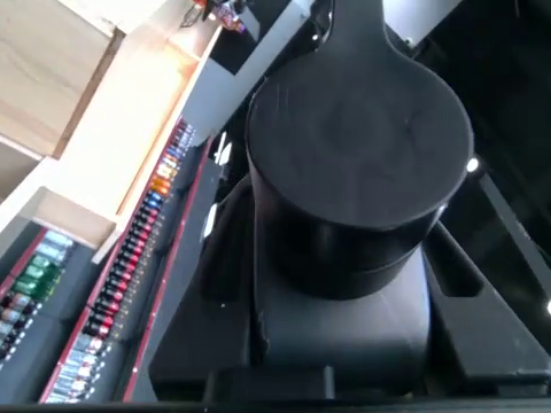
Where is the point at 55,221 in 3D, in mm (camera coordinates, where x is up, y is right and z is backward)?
(-35, -496, -856)

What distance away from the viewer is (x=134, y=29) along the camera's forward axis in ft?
2.095

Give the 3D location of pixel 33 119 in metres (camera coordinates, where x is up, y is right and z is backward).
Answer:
(0.162, -0.449, -0.704)

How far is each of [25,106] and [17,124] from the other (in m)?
0.046

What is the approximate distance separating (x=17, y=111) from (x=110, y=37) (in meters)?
0.243

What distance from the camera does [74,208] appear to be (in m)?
0.844

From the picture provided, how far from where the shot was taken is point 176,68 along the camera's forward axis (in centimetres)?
142.7

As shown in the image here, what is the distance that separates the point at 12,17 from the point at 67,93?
0.131 metres

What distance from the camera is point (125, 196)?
0.941 metres

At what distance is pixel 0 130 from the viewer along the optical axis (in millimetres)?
718

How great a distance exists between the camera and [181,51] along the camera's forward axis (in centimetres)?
143.5

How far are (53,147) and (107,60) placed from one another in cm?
22.3

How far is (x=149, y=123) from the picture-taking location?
1177 mm

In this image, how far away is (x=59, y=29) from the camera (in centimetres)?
60.8

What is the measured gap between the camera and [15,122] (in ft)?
2.324

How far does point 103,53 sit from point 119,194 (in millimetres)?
413

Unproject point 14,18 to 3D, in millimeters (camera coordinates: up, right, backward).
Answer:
(298, -414, -600)
